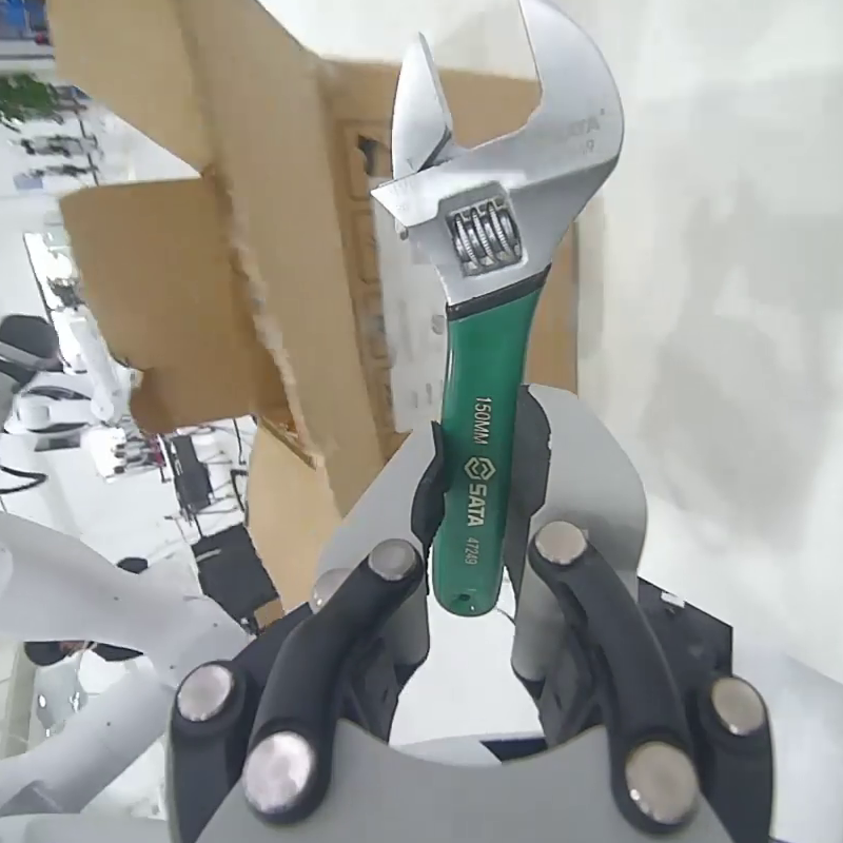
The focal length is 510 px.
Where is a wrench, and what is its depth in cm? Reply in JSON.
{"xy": [503, 242], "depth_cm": 10.8}
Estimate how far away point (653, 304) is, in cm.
29.2
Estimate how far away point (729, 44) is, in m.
0.216
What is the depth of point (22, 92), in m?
4.345
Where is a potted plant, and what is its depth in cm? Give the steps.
Location: (2, 98)
Edge pixels: (9, 73), (16, 131)
Span in the image = √((16 - 9)² + (131 - 73)²) = 58 px
Physical span ≈ 50.2 cm
Depth = focal length × physical span / span in the image = 510 × 50.2 / 58 = 441.4 cm
